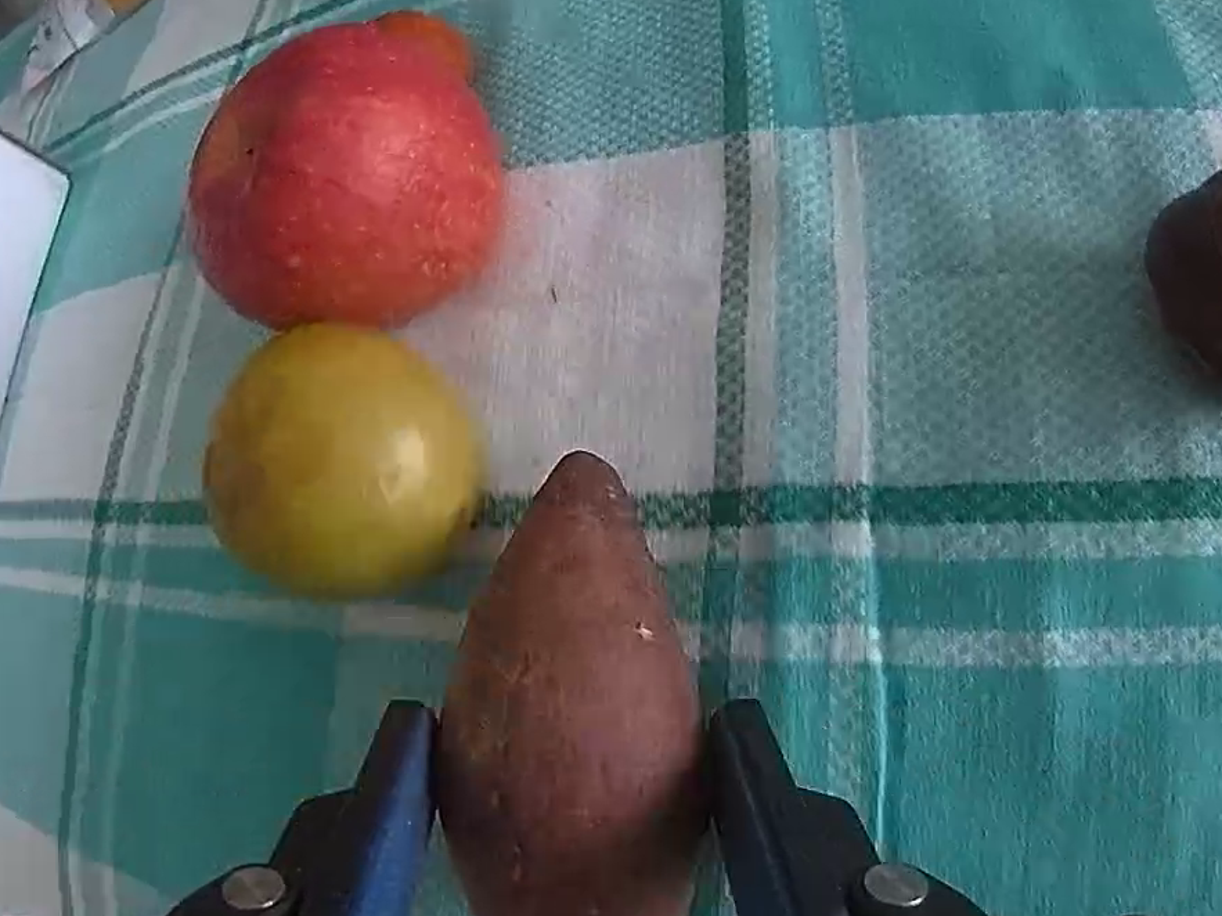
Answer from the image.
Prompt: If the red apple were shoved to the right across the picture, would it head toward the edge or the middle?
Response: the middle

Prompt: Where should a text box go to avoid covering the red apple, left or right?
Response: right

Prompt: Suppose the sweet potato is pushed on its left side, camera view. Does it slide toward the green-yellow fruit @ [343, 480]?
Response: no

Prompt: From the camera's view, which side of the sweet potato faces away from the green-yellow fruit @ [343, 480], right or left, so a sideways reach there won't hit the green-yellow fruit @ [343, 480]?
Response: right

